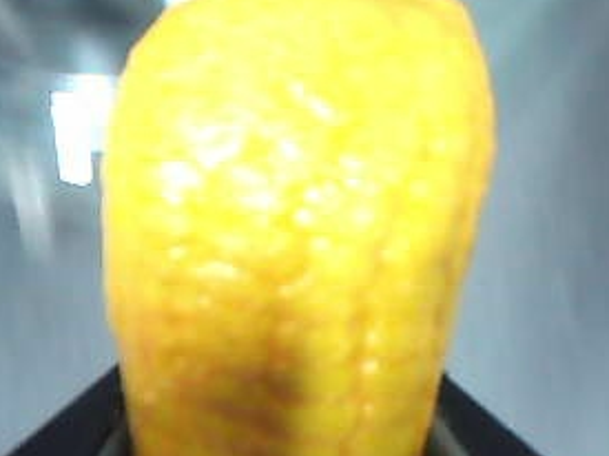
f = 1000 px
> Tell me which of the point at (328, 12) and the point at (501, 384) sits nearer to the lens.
point at (328, 12)
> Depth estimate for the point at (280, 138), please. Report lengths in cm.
8.9
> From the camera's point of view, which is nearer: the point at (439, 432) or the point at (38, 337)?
point at (439, 432)
